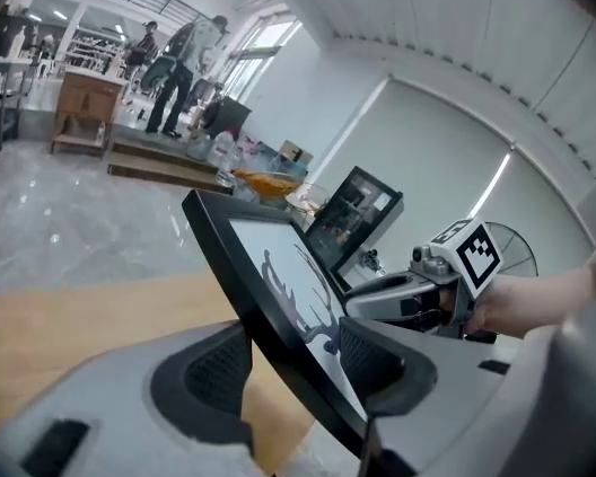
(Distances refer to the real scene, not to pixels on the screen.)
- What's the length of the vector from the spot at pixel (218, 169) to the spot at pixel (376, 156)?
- ~2134 millimeters
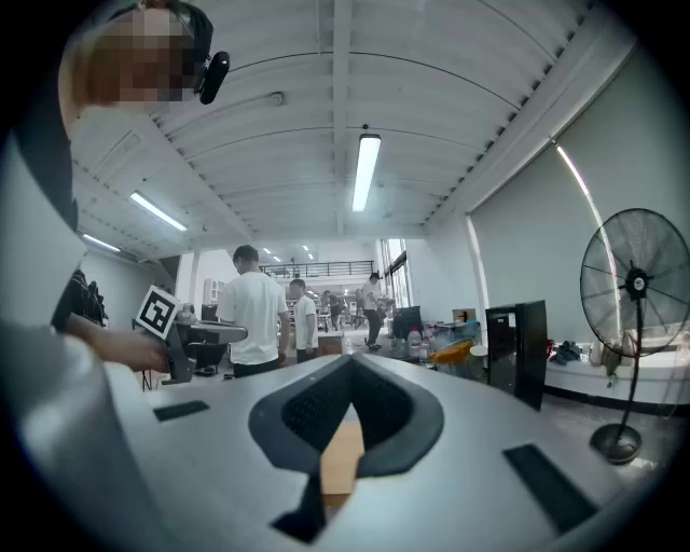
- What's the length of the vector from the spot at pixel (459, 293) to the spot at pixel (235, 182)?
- ~4036 millimeters
